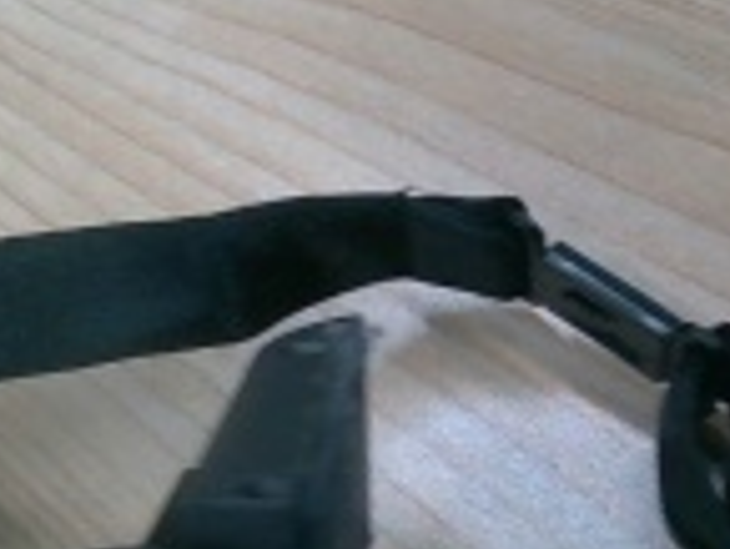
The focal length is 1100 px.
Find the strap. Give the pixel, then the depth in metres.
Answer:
[42,289], 0.113 metres

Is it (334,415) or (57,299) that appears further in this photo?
(57,299)

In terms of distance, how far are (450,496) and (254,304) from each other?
0.03 m

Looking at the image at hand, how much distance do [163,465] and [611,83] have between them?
2.88 inches

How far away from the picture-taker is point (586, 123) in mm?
138

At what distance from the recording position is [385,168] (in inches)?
5.61

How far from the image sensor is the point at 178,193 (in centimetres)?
15.0

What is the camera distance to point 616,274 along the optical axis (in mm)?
118

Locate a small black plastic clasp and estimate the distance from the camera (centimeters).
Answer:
(606, 304), 11.4 centimeters

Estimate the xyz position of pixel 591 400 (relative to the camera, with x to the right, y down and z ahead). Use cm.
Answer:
(2.5, 1.4, 11.7)

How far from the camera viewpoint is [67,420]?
0.13 metres

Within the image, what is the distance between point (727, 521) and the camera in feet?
0.32

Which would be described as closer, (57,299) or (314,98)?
(57,299)

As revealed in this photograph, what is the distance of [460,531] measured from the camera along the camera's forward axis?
11.3cm

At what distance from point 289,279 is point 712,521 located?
4.7 centimetres

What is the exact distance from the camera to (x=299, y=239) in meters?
0.11

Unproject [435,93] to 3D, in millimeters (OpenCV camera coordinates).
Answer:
(10, -24, 148)

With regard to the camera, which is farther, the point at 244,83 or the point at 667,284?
the point at 244,83
